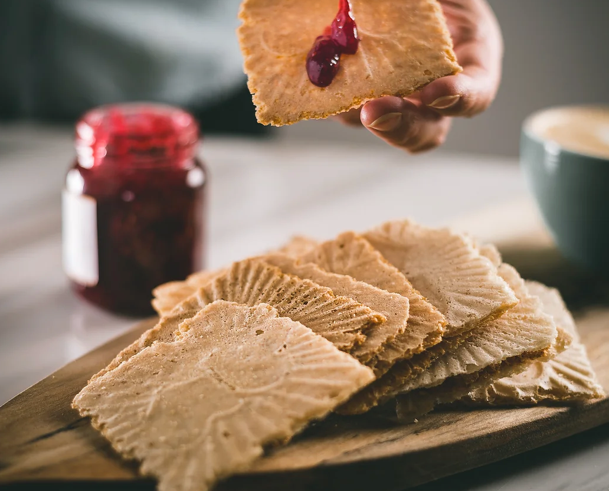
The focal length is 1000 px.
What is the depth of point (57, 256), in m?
0.557
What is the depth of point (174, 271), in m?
0.482
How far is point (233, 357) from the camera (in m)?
0.369
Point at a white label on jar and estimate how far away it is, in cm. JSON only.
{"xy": [79, 238], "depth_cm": 47.7}
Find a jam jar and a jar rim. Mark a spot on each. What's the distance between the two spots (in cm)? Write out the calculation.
Jam jar: pixel (133, 204), depth ≈ 46.3 cm
Jar rim: pixel (135, 134), depth ≈ 46.7 cm
Gap across the image ≈ 3.3 cm
Depth gap = 46.7 - 46.3 = 0.4 cm
Distance = √(gap across the image² + depth gap²) = √(3.3² + 0.4²) = 3.3 cm
